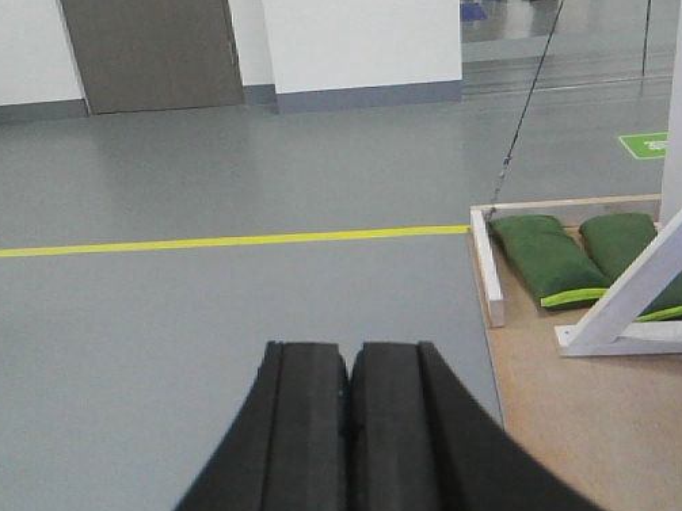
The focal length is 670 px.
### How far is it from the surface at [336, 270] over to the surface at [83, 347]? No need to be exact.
Approximately 0.7 m.

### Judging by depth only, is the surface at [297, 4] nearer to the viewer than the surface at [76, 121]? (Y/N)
Y.

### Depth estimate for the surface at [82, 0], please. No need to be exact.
Approximately 3.5 m.

